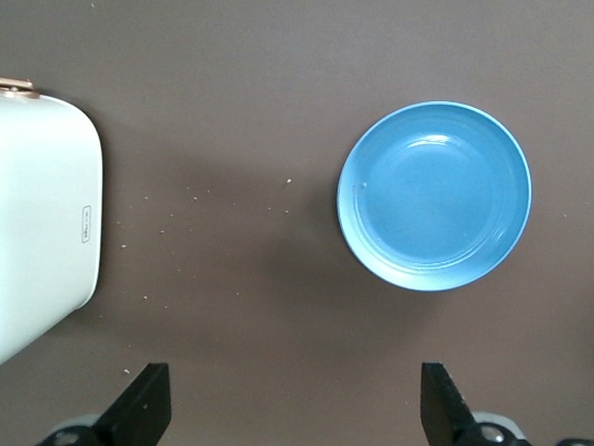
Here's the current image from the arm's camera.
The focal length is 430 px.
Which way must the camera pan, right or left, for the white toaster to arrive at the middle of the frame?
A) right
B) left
B
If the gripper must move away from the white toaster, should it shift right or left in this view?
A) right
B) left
A
